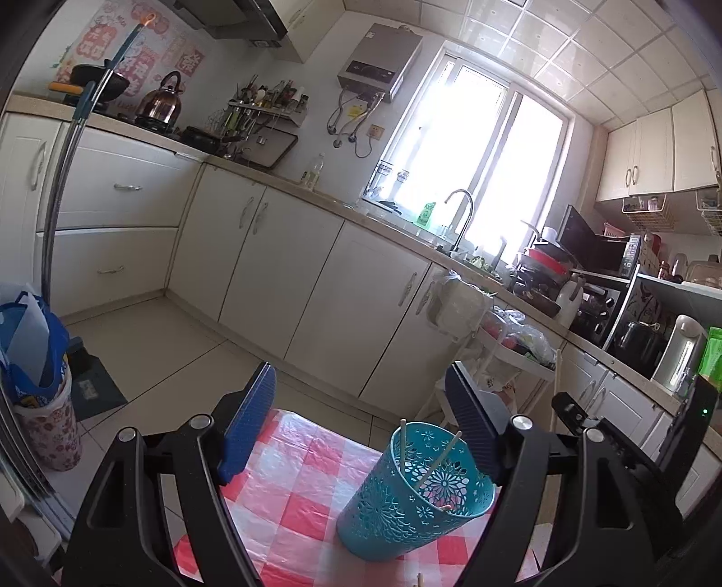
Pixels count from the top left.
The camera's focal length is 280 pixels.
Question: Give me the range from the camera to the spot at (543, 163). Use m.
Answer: Approx. 1.458 metres

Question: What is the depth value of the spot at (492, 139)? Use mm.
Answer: Approx. 1480 millimetres

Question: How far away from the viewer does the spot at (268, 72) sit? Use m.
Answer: Approx. 1.393 metres

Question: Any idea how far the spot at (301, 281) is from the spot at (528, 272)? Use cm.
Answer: Approx. 118.0 centimetres

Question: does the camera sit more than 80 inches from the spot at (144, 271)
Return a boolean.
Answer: False

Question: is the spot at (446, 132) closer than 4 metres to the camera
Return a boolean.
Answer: True

